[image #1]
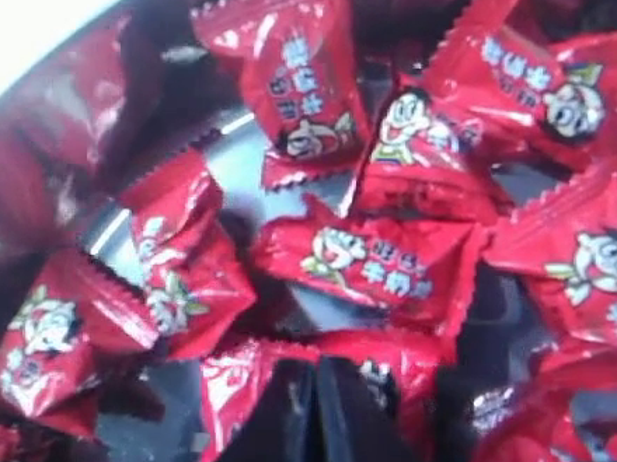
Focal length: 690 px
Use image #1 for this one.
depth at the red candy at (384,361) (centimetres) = 12
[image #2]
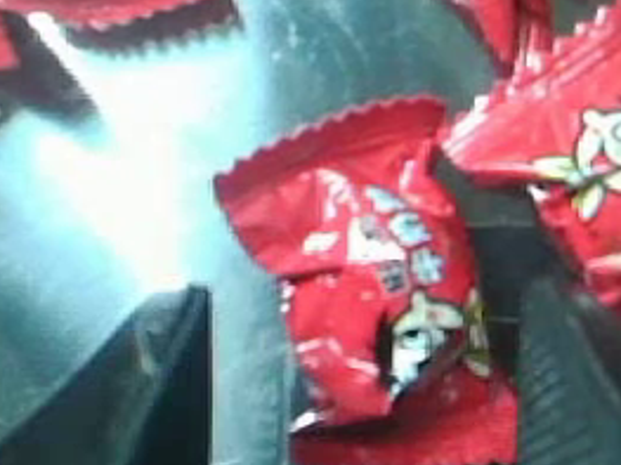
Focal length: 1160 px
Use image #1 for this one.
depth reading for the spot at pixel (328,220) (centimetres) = 13
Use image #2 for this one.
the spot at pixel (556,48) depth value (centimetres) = 13
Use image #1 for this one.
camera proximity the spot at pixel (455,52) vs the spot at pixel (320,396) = spot at pixel (320,396)
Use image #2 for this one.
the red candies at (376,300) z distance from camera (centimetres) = 13
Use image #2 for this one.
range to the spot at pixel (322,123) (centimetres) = 13
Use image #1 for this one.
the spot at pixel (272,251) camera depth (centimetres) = 13
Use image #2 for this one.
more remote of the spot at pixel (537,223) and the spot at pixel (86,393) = spot at pixel (537,223)
